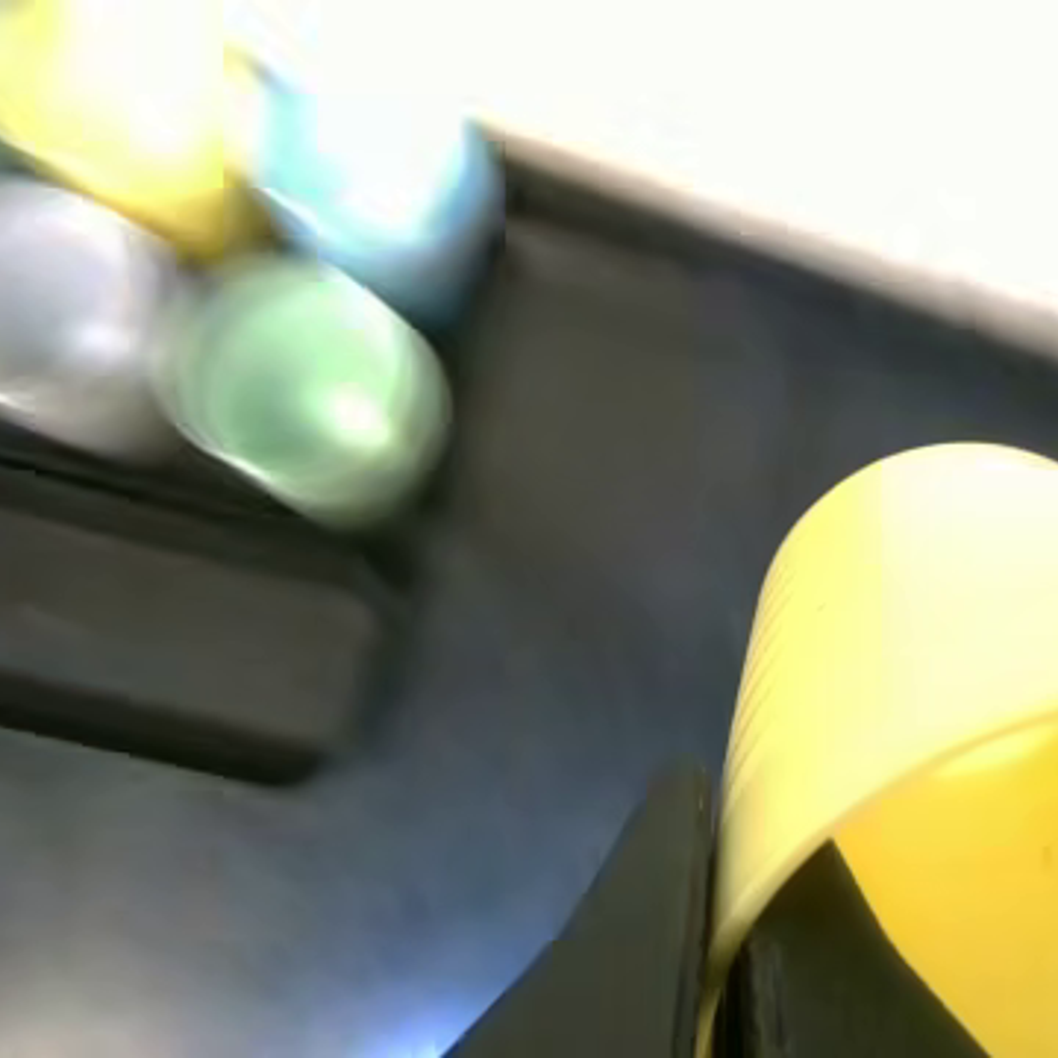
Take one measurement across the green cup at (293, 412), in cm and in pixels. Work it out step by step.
Real span: about 7.8 cm
Edges: (251, 478), (371, 293)
Apparent span = sqrt((371 - 251)^2 + (478 - 293)^2) = 221 px
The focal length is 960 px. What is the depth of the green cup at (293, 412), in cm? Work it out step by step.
Distance = focal length * real span / apparent span = 960 * 7.8 / 221 = 33.9 cm
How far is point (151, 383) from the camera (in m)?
0.314
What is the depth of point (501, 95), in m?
0.388
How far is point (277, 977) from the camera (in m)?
0.343
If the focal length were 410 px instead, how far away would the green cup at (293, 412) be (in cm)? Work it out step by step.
Distance = focal length * real span / apparent span = 410 * 7.8 / 221 = 14.5 cm
